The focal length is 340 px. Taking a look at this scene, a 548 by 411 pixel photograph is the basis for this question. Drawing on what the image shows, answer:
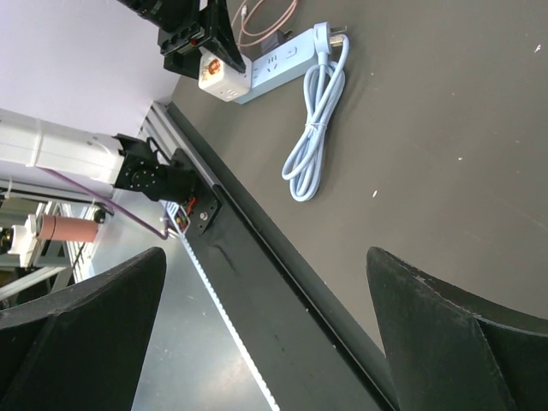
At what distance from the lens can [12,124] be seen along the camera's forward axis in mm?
400

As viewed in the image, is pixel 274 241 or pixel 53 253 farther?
pixel 53 253

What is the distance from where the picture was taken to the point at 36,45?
62.1 centimetres

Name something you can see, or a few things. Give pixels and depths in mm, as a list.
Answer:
- cube [222,75]: 464 mm

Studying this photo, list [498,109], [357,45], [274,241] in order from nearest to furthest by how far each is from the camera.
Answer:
[498,109], [357,45], [274,241]

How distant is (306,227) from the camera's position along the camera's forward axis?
1.392 ft

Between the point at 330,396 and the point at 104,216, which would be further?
the point at 104,216

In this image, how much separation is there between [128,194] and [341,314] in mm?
634

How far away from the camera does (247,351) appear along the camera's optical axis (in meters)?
0.457

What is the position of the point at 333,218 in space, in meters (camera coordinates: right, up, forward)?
(0.071, -0.012, 0.399)

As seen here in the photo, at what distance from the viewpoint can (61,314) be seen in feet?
0.249

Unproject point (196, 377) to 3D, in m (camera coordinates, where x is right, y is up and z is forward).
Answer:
(-0.122, -0.267, 0.526)

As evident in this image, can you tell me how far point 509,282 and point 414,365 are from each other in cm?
22.8

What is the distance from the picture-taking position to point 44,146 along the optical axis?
1.408ft

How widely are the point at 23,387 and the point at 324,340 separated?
35.2 centimetres

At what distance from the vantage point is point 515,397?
0.205 ft

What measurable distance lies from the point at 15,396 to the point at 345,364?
1.131 ft

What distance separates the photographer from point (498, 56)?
30.0cm
